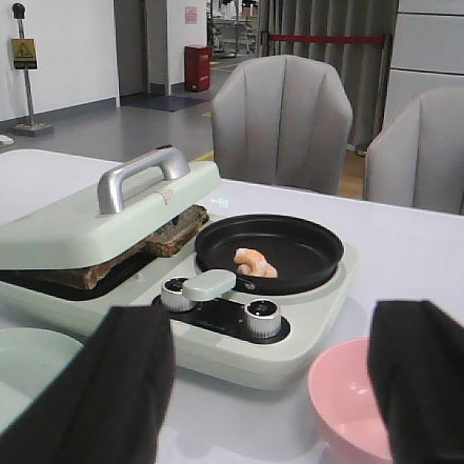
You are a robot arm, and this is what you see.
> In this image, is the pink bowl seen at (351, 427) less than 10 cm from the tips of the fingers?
no
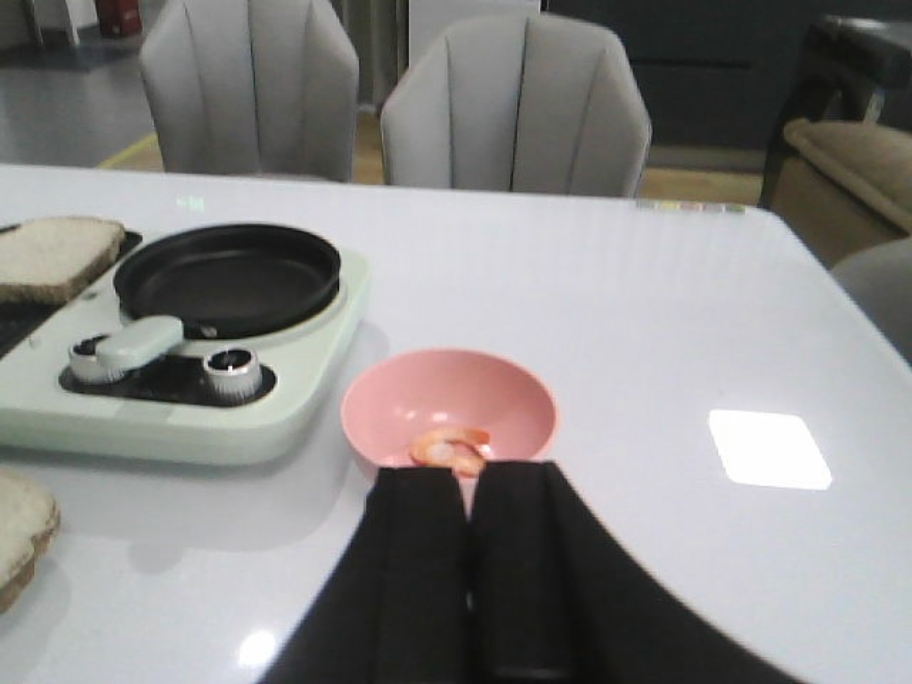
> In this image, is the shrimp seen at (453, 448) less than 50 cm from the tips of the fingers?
yes
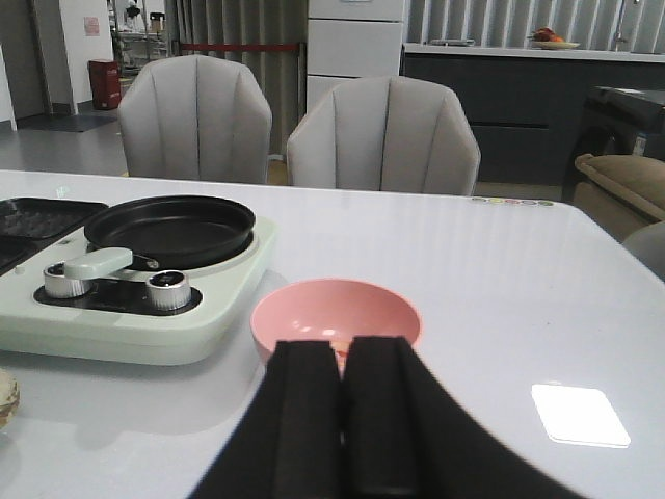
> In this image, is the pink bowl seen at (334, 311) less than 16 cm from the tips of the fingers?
no
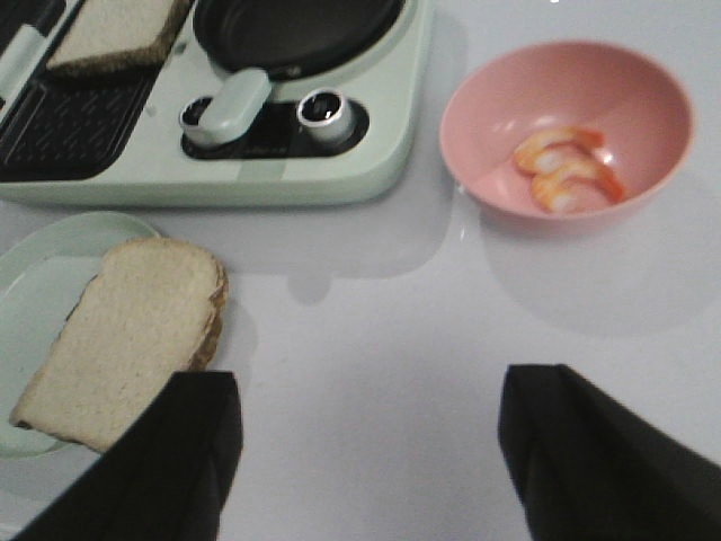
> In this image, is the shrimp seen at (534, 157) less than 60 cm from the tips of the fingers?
yes
